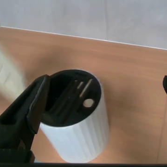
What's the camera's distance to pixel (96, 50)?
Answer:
Approximately 69.4 centimetres
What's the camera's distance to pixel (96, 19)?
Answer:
Approximately 64.6 centimetres
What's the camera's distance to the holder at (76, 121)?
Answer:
Approximately 25.9 centimetres
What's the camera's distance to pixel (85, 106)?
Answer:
Approximately 27.7 centimetres
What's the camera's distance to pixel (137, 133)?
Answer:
Approximately 39.2 centimetres
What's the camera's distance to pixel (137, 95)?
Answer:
Approximately 47.7 centimetres
